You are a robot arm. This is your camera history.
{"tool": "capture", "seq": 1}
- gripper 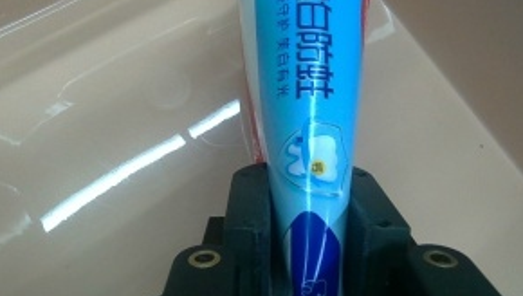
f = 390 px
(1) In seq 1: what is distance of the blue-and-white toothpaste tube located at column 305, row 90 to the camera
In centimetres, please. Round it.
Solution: Along the camera's viewing axis, the blue-and-white toothpaste tube located at column 305, row 90 is 8 centimetres out.
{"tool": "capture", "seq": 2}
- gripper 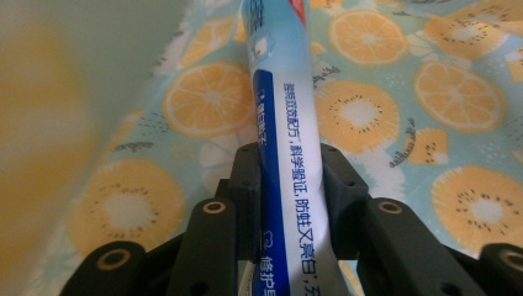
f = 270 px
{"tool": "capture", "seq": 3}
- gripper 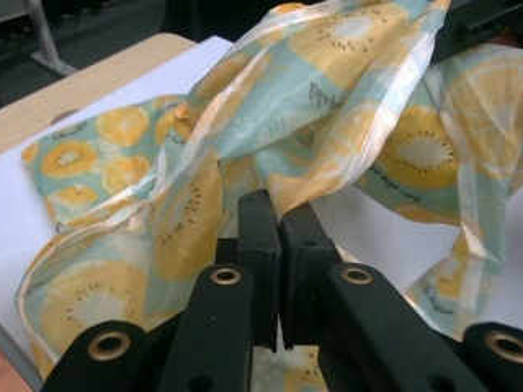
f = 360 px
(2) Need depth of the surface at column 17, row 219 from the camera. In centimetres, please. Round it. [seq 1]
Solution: The camera sees the surface at column 17, row 219 at a depth of 12 centimetres.
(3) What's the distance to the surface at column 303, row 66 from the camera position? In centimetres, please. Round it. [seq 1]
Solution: Relative to the camera, the surface at column 303, row 66 sits at a depth of 8 centimetres.
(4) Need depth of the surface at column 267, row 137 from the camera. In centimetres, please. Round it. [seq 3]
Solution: Measured from the camera, the surface at column 267, row 137 is 13 centimetres away.
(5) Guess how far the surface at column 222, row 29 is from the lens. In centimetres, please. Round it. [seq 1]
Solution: Along the camera's viewing axis, the surface at column 222, row 29 is 14 centimetres out.
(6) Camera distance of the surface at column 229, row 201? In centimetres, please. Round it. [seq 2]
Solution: Along the camera's viewing axis, the surface at column 229, row 201 is 7 centimetres out.
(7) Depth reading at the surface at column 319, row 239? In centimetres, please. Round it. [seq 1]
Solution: Measured from the camera, the surface at column 319, row 239 is 8 centimetres away.
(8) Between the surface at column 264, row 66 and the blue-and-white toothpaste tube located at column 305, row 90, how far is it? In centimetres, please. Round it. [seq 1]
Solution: A string stretched from the blue-and-white toothpaste tube located at column 305, row 90 to the surface at column 264, row 66 would measure 1 centimetre.
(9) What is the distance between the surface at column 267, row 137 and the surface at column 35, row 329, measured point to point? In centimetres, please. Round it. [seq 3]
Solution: Going straight from the surface at column 267, row 137 to the surface at column 35, row 329 covers 17 centimetres.
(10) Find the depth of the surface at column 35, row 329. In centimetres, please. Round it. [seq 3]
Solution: The camera's distance to the surface at column 35, row 329 comes out to 19 centimetres.
